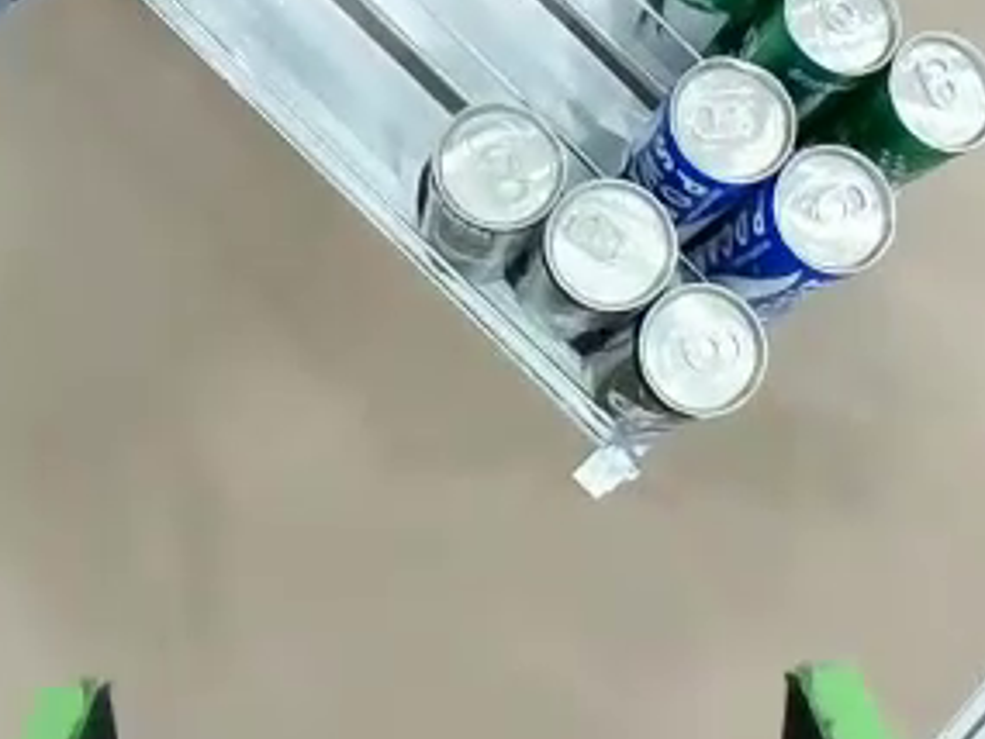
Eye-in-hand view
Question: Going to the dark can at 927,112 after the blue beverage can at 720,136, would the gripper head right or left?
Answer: Right

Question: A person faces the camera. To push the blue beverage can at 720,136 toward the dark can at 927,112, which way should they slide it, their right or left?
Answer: Left

